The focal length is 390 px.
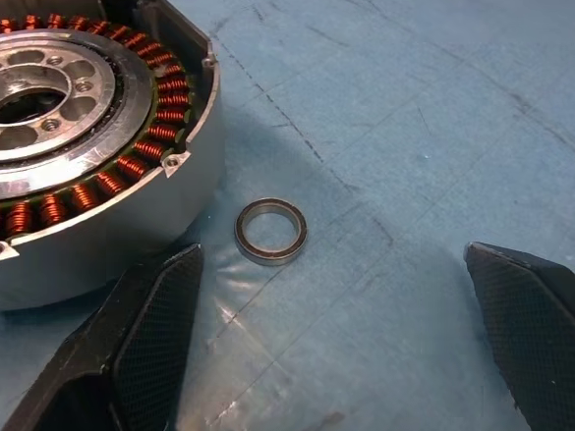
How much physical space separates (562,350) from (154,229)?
0.265ft

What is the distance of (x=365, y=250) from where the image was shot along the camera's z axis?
112 mm

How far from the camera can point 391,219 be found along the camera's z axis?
119 mm

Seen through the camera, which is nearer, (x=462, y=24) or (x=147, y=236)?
(x=147, y=236)

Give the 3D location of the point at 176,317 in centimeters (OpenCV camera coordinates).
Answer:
(-2.2, 2.1, 7.8)

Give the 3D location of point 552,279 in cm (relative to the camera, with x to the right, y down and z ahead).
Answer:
(4.9, 1.2, 7.1)

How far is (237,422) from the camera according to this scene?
8.5 centimetres

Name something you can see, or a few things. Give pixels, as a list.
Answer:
- small metal ring (269,231)

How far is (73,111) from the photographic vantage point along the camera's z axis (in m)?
0.092

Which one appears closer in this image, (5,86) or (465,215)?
(5,86)

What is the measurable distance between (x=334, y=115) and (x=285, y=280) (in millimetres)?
69

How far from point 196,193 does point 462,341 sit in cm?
7.7

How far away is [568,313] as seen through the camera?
64 mm

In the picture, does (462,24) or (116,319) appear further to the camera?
(462,24)

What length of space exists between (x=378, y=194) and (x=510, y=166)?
5.5 centimetres

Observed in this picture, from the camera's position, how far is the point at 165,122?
0.311 ft

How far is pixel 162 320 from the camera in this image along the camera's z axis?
0.238 ft

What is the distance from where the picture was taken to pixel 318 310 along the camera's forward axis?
0.330ft
